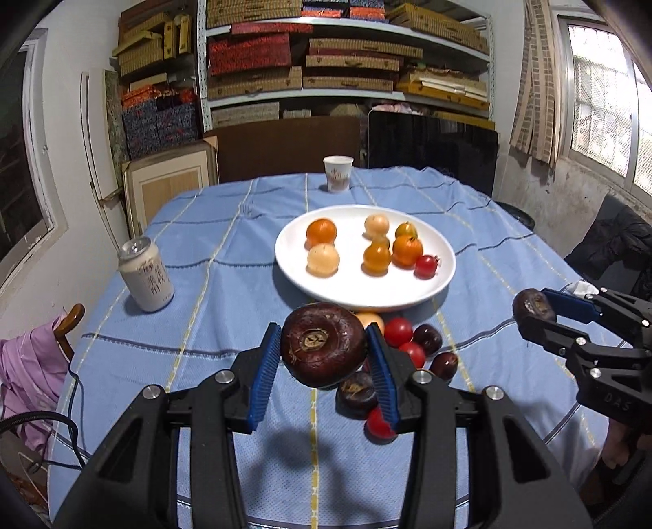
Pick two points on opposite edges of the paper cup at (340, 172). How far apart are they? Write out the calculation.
Actual span ≈ 6.2 cm
Edge pixels: (325, 175), (351, 171)
Span in pixels = √((351 − 325)² + (175 − 171)²) = 26 px
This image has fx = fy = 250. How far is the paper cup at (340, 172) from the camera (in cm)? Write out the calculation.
Distance = focal length × actual span ÷ span in pixels = 250 × 6.2 ÷ 26 = 59.6 cm
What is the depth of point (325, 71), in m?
1.087
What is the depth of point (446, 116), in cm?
123.6
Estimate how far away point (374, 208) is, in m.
0.446
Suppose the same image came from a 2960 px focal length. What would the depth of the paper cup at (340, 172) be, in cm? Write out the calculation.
Distance = focal length × actual span ÷ span in pixels = 2960 × 6.2 ÷ 26 = 705.8 cm
